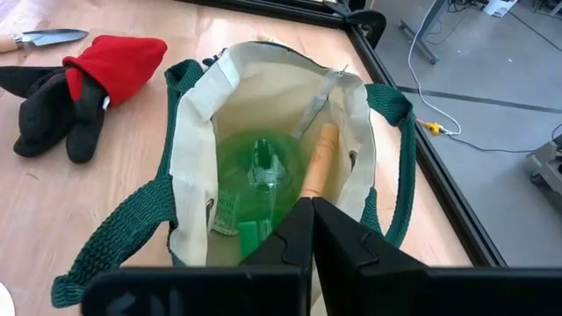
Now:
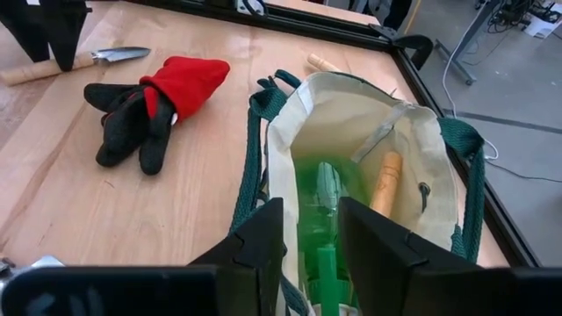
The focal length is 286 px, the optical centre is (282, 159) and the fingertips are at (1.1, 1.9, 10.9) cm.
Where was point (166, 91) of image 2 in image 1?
[92, 72]
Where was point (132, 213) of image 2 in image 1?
[59, 204]
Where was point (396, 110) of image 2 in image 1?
[327, 79]
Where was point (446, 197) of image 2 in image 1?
[367, 162]
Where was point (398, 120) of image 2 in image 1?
[331, 90]
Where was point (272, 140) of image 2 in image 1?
[185, 114]
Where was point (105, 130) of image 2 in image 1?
[20, 116]
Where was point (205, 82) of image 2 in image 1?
[138, 62]
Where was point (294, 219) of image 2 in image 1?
[209, 194]
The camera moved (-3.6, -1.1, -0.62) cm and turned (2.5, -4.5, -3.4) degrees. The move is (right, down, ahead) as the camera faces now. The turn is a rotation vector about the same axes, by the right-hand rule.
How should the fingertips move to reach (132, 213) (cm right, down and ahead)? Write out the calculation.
In image 1: (59, 204)
Lens distortion: small
Without the rotation = (59, 204) rotated by (-2.5, 4.5, 3.4) degrees = (89, 202)
Shift in x = 89 - 132 = -43 px
Pixels from centre = 89 - 282 = -193 px
Depth = (focal length * move right - pixels from centre * move ahead) / shift = (286 * (-3.6) - (-193) * (-0.62)) / (-43) = (-1029.6 - 119.66) / (-43) = -1149.26 / (-43) = 26.7 cm
Right of the camera ≈ -14.2 cm
Down from the camera ≈ 5.1 cm
Offset = (right, down, depth) - fingertips = (-14.2, 5.1, 26.7) - (1.1, 1.9, 10.9) = (-15.3, 3.2, 15.8) cm
Between the fingers? no
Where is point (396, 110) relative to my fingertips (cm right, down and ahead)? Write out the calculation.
In image 1: (327, 79)
Lens distortion: small
Without the rotation = (327, 79) rotated by (-2.5, 4.5, 3.4) degrees = (354, 95)
Shift in x = 354 - 396 = -42 px
Pixels from centre = 354 - 282 = 72 px
Depth = (focal length * move right - pixels from centre * move ahead) / shift = (286 * (-3.6) - 72 * (-0.62)) / (-42) = (-1029.6 - (-44.64)) / (-42) = -984.96 / (-42) = 23.5 cm
Right of the camera = (x - centre x) * depth / focal length = (396 - 282) * 23.5 / 286 = 9.4 cm
Down from the camera = (y - centre y) * depth / focal length = (110 - 159) * 23.5 / 286 = -4.0 cm
Offset = (right, down, depth) - fingertips = (9.4, -4.0, 23.5) - (1.1, 1.9, 10.9) = (8.3, -5.9, 12.6) cm
Between the fingers? no
